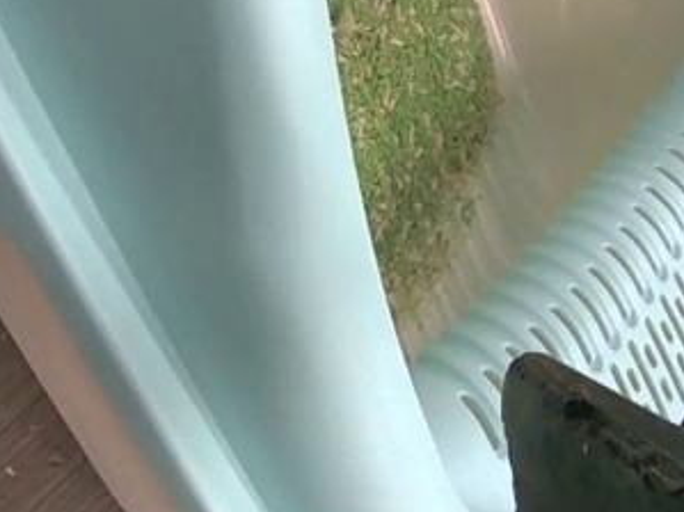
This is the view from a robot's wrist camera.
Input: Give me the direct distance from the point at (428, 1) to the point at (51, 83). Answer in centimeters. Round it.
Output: Somewhere around 27 cm.
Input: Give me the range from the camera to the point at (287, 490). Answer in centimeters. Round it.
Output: Approximately 19 cm.
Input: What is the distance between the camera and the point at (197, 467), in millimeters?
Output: Around 187 mm.
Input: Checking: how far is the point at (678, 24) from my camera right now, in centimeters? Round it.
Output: I'd estimate 40 cm.
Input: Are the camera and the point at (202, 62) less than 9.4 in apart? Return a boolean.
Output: True
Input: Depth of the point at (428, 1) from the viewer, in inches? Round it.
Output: It's roughly 16 in from the lens.
